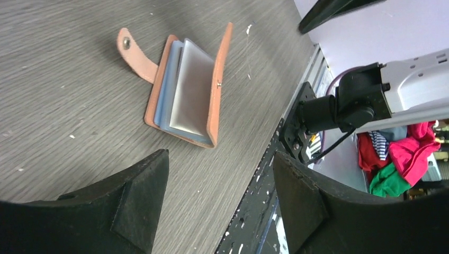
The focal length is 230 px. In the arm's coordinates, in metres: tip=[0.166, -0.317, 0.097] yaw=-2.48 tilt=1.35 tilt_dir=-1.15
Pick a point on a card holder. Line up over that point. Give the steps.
Card holder: at (200, 134)
Going straight down, the gripper lands at: (154, 172)
Error right in the picture ≈ 0.036 m
Error up in the picture ≈ 0.039 m
Picture right, in the arm's axes = (cos(yaw), sin(yaw)) = (cos(-2.48), sin(-2.48)) = (-0.789, -0.614)
Picture up, in the arm's axes = (-sin(yaw), cos(yaw)) = (0.614, -0.789)
Move = error right × picture right + error up × picture up = 0.036 × (-0.789, -0.614) + 0.039 × (0.614, -0.789) = (-0.004, -0.053) m
New position = tip + move = (0.166, -0.317) + (-0.004, -0.053) = (0.162, -0.370) m
Length of the move = √((-0.004)² + (-0.053)²) = 0.053 m
Lined up before moving (within 0.02 m)? 0.053 ≥ 0.02, so no
